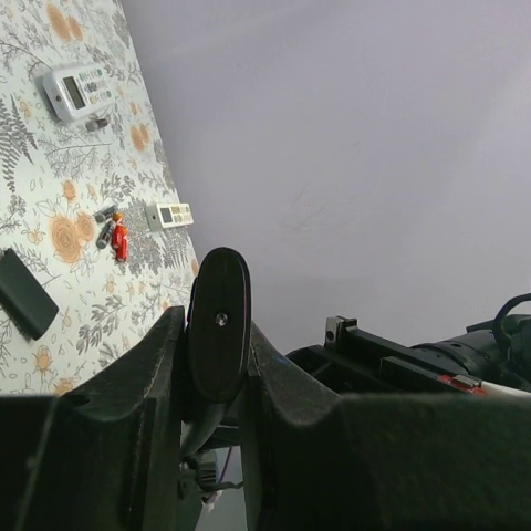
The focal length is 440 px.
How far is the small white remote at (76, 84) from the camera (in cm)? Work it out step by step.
Real size ≈ 5.2 cm
Edges: (70, 66), (87, 117)
Size in the image = sqrt((87 - 70)^2 + (117 - 66)^2) = 54 px
Distance from the camera = focal length * real size / size in the image = 440 * 5.2 / 54 = 42.4 cm
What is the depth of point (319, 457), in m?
0.036
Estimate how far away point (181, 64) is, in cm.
74.6
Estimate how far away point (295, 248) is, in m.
0.780
